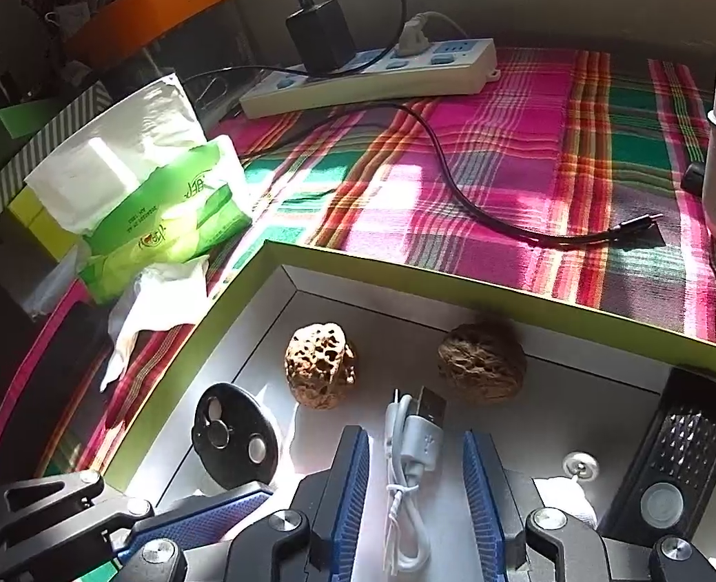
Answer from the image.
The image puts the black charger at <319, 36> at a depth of thirty-four centimetres.
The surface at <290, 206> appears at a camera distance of twenty-seven centimetres.
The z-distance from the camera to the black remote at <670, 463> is eight centimetres.
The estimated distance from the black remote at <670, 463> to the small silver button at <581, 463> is three centimetres.
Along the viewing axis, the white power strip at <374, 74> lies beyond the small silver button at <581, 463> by twenty-two centimetres.
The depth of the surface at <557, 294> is sixteen centimetres.
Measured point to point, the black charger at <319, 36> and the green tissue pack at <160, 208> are twenty-two centimetres apart.
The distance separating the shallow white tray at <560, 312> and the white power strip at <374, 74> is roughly twenty-eight centimetres.
